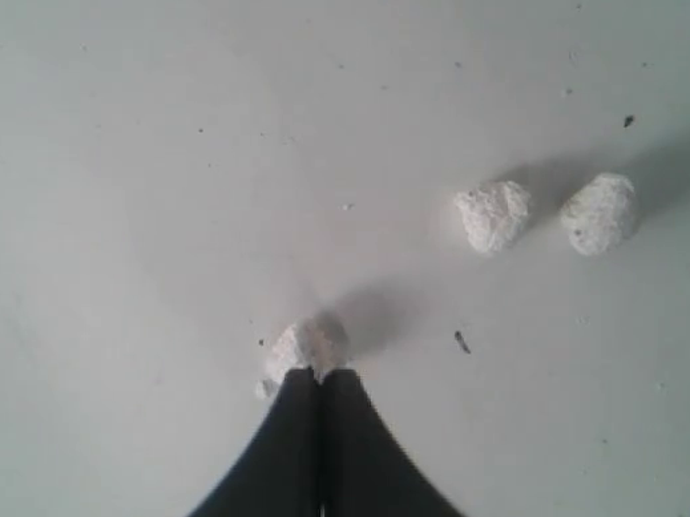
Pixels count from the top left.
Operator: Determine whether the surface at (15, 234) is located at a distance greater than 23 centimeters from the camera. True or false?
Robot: false
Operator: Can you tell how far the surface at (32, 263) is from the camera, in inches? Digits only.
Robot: 6.7
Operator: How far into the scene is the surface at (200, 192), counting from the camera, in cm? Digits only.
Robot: 17.0
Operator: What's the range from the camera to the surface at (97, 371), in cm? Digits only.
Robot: 17.7
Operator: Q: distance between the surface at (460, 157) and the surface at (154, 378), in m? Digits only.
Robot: 0.102
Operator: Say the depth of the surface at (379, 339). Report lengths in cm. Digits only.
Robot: 18.2
